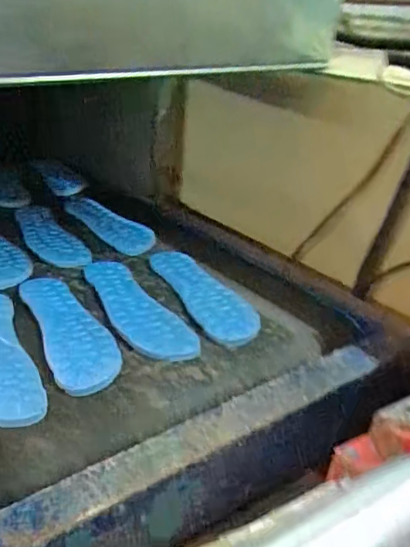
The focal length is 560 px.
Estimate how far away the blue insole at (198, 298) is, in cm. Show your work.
Edge pixels: (152, 253), (252, 340)
Actual size ~ 17.9 cm
Size in pixels = sqrt((252 - 152)**2 + (340 - 253)**2) = 133 px
Depth = focal length * actual size / size in pixels = 560 * 17.9 / 133 = 75.4 cm
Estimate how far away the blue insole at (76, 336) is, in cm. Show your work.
Edge pixels: (48, 277), (95, 393)
Actual size ~ 15.1 cm
Size in pixels = sqrt((95 - 48)**2 + (393 - 277)**2) = 125 px
Depth = focal length * actual size / size in pixels = 560 * 15.1 / 125 = 67.6 cm
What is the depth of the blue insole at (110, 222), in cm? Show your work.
Edge pixels: (64, 202), (154, 246)
Actual size ~ 17.6 cm
Size in pixels = sqrt((154 - 64)**2 + (246 - 202)**2) = 100 px
Depth = focal length * actual size / size in pixels = 560 * 17.6 / 100 = 98.6 cm
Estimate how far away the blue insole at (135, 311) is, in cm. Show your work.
Edge pixels: (88, 264), (189, 360)
Actual size ~ 18.1 cm
Size in pixels = sqrt((189 - 88)**2 + (360 - 264)**2) = 139 px
Depth = focal length * actual size / size in pixels = 560 * 18.1 / 139 = 72.9 cm
